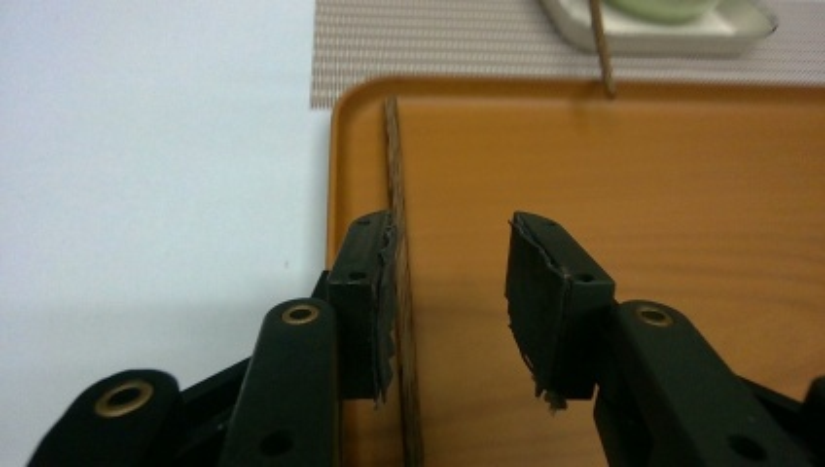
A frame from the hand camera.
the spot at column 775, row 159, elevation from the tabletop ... 0.0 cm
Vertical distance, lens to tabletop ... 14.1 cm
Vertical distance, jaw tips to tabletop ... 4.6 cm
